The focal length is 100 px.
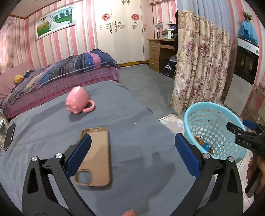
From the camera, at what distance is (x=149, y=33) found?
2285mm

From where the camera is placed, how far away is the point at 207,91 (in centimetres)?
89.2

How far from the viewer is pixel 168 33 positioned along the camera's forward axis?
1.69 m

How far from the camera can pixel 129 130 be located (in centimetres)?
24.8

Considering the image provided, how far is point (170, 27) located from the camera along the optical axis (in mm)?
1566

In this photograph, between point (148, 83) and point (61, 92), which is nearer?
point (61, 92)

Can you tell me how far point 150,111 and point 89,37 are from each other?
305.2 centimetres

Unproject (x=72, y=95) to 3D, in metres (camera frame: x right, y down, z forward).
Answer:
(-0.192, -0.032, 0.287)

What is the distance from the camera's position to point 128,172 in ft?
0.54

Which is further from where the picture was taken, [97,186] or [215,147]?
[215,147]

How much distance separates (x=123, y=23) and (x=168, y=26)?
1.08 meters

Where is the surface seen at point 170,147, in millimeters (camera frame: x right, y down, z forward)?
(83, 91, 200)

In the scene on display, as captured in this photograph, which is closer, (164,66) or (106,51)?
(164,66)

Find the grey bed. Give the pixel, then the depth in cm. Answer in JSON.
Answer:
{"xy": [132, 116], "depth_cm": 28.4}

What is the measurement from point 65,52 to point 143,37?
2241 millimetres

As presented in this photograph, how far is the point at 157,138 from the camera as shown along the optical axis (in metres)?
0.22

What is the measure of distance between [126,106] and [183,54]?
646 millimetres

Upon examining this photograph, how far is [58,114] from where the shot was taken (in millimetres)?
306
